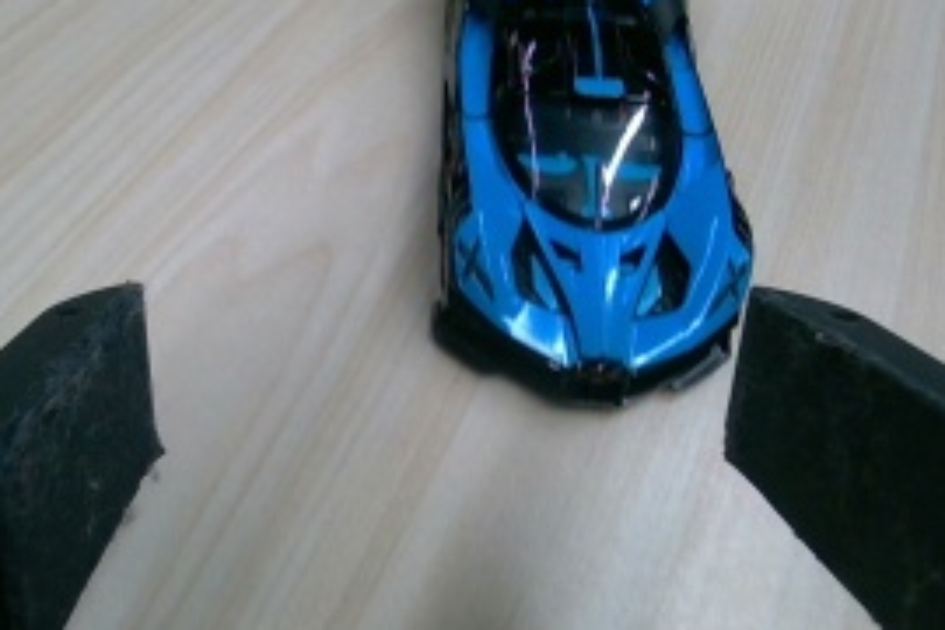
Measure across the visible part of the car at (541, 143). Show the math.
Real size ~ 6.4 cm
Opposite edges: (444, 141), (720, 149)
Size in pixels = sqrt((720 - 444)**2 + (149 - 141)**2) = 276 px
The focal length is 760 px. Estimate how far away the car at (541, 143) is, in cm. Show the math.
Depth = focal length * real size / size in pixels = 760 * 6.4 / 276 = 17.6 cm
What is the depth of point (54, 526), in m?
0.071
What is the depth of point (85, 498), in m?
0.076
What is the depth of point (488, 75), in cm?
18.5
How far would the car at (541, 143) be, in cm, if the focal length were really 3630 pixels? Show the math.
Depth = focal length * real size / size in pixels = 3630 * 6.4 / 276 = 84.2 cm
